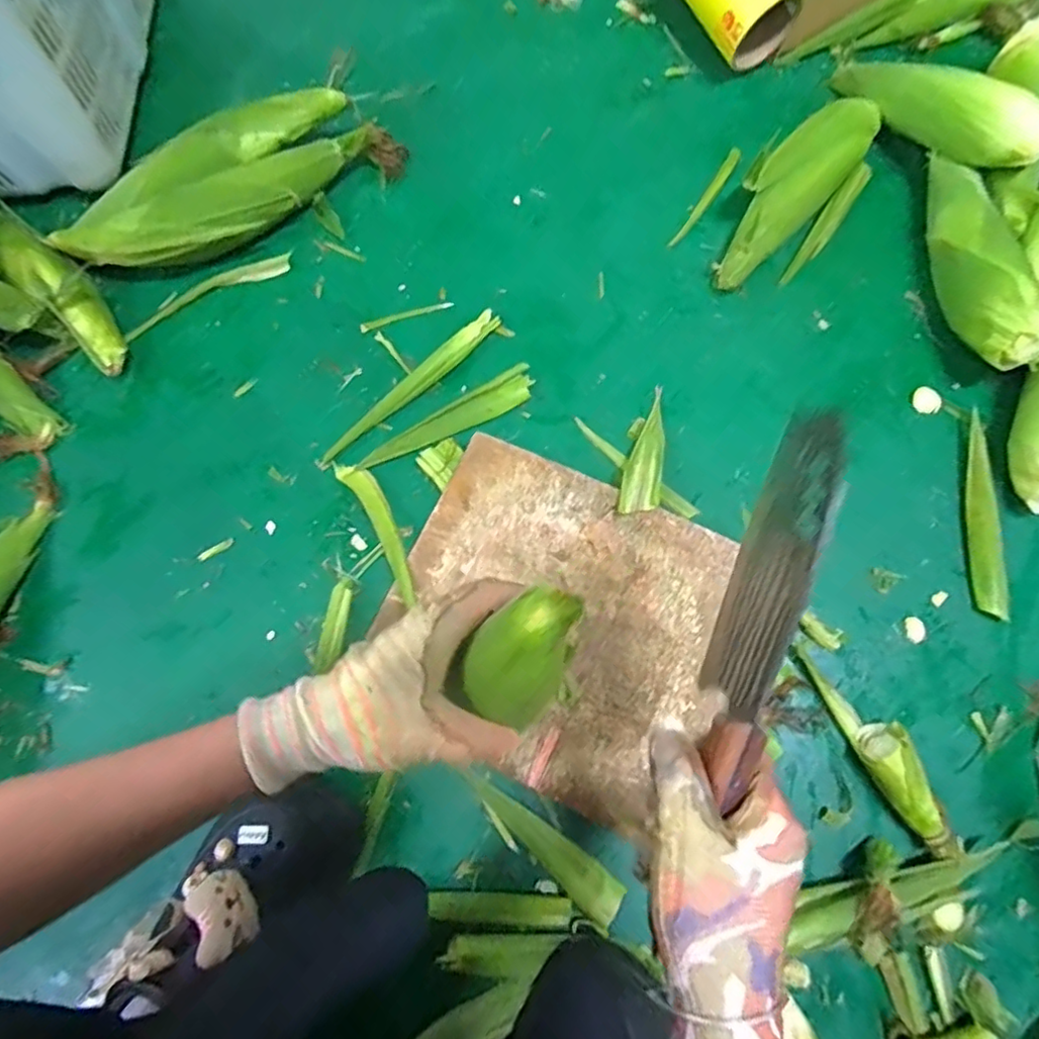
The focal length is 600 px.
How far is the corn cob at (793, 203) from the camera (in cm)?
62.0
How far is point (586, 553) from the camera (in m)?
0.508
